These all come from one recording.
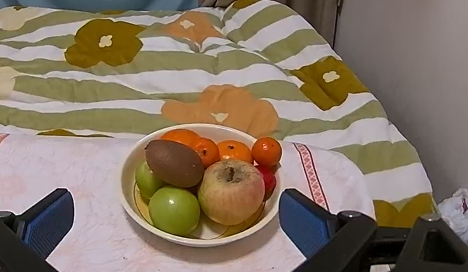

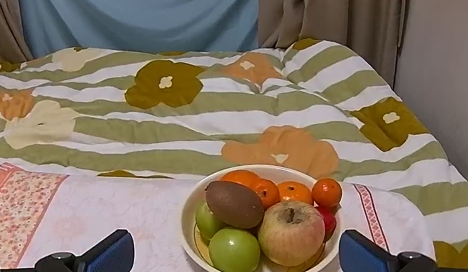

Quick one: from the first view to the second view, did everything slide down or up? Down.
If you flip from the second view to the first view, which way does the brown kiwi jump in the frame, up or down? Up.
